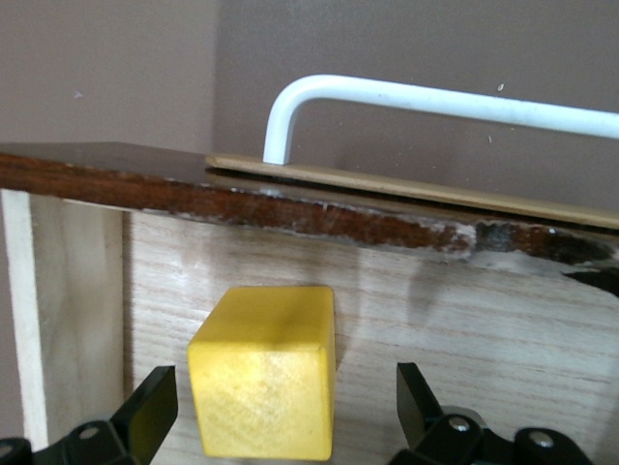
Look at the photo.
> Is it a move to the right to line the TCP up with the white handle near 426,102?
yep
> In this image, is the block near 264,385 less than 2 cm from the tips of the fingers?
nope
